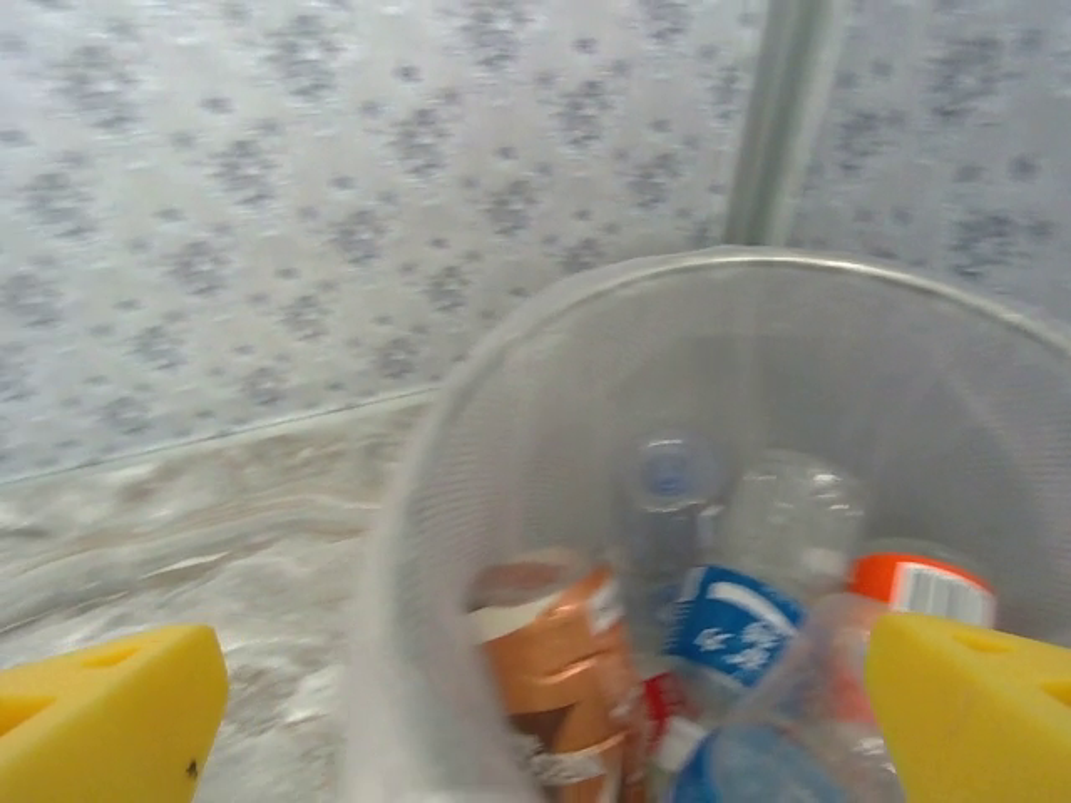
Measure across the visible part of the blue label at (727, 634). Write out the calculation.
Physical span ~ 4.5 cm
Edges: (711, 672), (752, 579)
Span in the image = sqrt((752 - 711)**2 + (672 - 579)**2) = 102 px
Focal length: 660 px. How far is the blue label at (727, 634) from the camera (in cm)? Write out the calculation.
Distance = focal length * physical span / span in the image = 660 * 4.5 / 102 = 29.1 cm
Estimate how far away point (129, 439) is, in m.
0.572
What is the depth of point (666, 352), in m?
0.292
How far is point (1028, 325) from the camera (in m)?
0.240
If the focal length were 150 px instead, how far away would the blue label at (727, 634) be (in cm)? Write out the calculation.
Distance = focal length * physical span / span in the image = 150 * 4.5 / 102 = 6.6 cm
